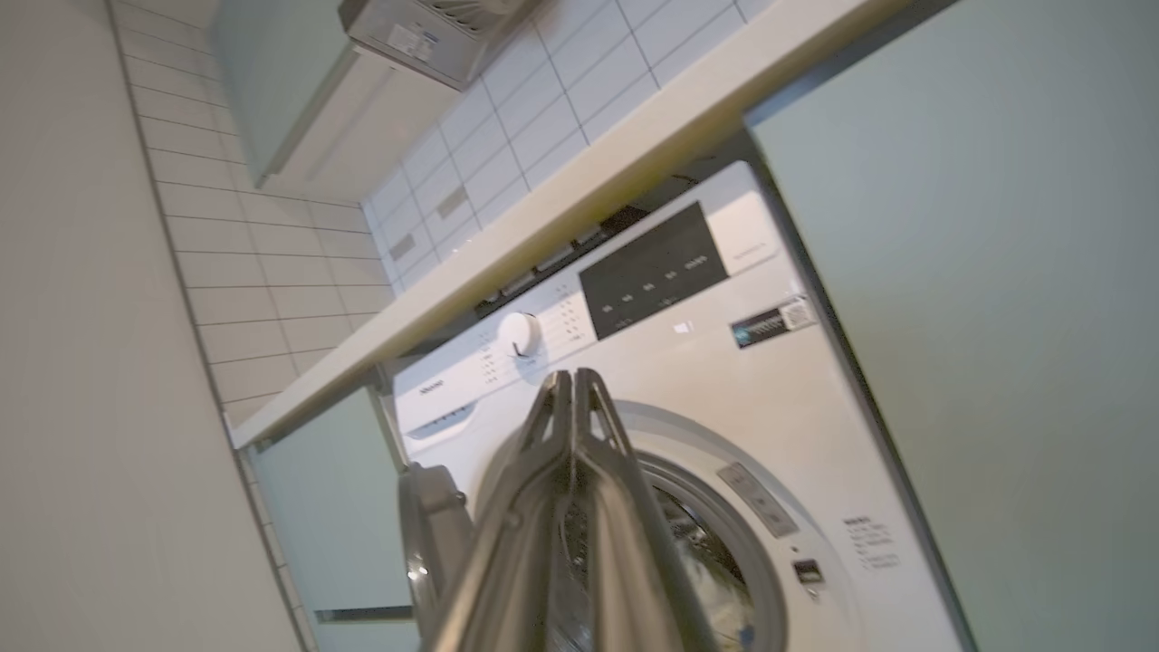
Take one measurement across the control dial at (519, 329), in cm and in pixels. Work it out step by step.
True span ≈ 5.7 cm
Endpoints: (519, 312), (519, 357)
Span in pixels = 357 - 312 = 45 px
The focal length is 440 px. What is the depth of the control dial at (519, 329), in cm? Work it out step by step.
Depth = focal length × true span / span in pixels = 440 × 5.7 / 45 = 55.7 cm
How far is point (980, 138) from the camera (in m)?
0.289
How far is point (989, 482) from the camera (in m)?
0.297
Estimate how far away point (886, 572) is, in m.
0.337
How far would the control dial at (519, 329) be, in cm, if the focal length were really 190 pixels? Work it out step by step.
Depth = focal length × true span / span in pixels = 190 × 5.7 / 45 = 24.1 cm
